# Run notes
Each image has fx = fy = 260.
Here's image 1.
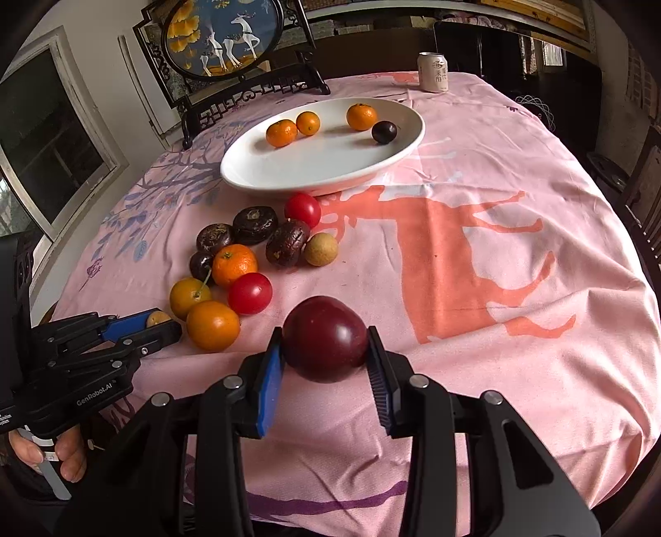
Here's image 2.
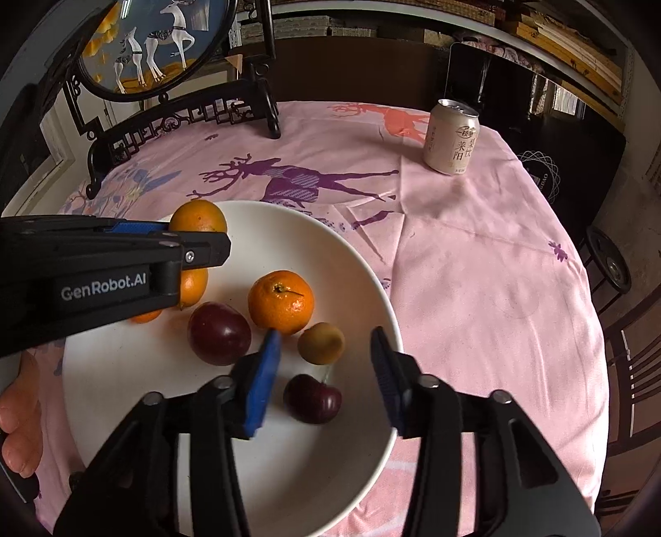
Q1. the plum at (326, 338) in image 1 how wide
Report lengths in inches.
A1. 1.4

